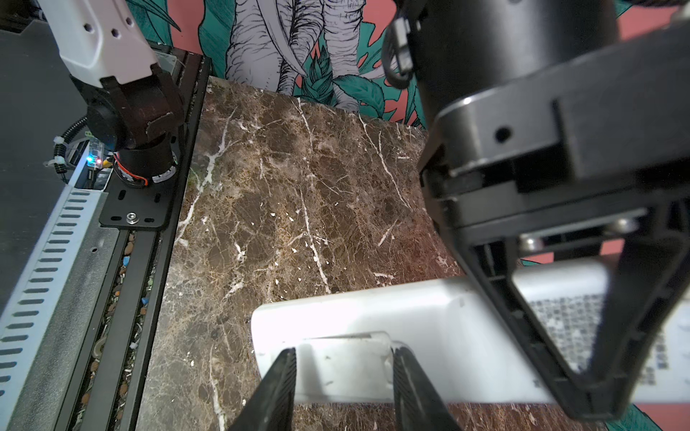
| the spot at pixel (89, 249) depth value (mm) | 292 |
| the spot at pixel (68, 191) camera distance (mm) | 314 |
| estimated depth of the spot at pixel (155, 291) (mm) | 297 |
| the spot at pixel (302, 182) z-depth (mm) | 463 |
